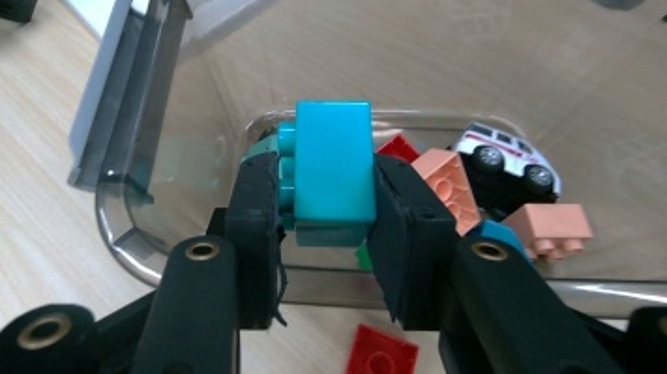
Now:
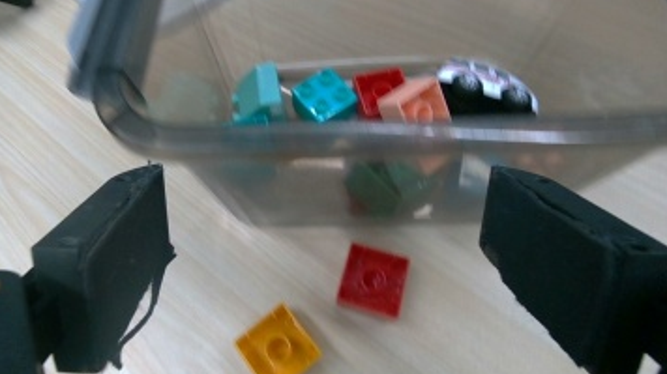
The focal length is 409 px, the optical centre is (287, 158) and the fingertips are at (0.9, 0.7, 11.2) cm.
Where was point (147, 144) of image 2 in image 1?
[147, 267]
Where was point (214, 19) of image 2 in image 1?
[220, 48]
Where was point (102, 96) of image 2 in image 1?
[104, 203]
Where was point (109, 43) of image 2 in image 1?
[115, 133]
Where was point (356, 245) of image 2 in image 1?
[364, 328]
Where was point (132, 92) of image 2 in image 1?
[137, 194]
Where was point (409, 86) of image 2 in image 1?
[428, 158]
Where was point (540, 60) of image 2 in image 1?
[570, 125]
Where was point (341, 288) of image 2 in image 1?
[348, 373]
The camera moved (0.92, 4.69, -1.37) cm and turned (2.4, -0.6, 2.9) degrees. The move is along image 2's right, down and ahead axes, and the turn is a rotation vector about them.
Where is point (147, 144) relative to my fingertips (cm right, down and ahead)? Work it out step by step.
Same point in image 1: (147, 267)
Lens distortion: small
With the camera's turn undone = (147, 267) rotated by (-2.4, 0.6, -2.9) degrees = (156, 292)
Shift in y = 292 − 144 = 148 px
Pixels from centre = 292 − 158 = 134 px
Depth = (focal length × move down − pixels from centre × move ahead) ÷ shift = (409 × 4.69 − 134 × (-1.37)) ÷ 148 = (1918.21 − (-183.58)) ÷ 148 = 2101.79 ÷ 148 = 14.2 cm
Right of the camera = (x − centre x) × depth ÷ focal length = (147 − 287) × 14.2 ÷ 409 = -4.9 cm
Down from the camera = (y − centre y) × depth ÷ focal length = (144 − 158) × 14.2 ÷ 409 = -0.5 cm
Offset = (right, down, depth) − fingertips = (-4.9, -0.5, 14.2) − (0.9, 0.7, 11.2) = (-5.8, -1.2, 3.0) cm
Between the fingers? no
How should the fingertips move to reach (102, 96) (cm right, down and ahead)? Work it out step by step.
Same point in image 1: (104, 203)
Lens distortion: small
With the camera's turn undone = (104, 203) rotated by (-2.4, 0.6, -2.9) degrees = (111, 229)
Shift in y = 229 − 96 = 133 px
Pixels from centre = 229 − 158 = 71 px
Depth = (focal length × move down − pixels from centre × move ahead) ÷ shift = (409 × 4.69 − 71 × (-1.37)) ÷ 133 = (1918.21 − (-97.27)) ÷ 133 = 2015.48 ÷ 133 = 15.2 cm
Right of the camera = (x − centre x) × depth ÷ focal length = (102 − 287) × 15.2 ÷ 409 = -6.9 cm
Down from the camera = (y − centre y) × depth ÷ focal length = (96 − 158) × 15.2 ÷ 409 = -2.3 cm
Offset = (right, down, depth) − fingertips = (-6.9, -2.3, 15.2) − (0.9, 0.7, 11.2) = (-7.8, -3.0, 4.0) cm
Between the fingers? no
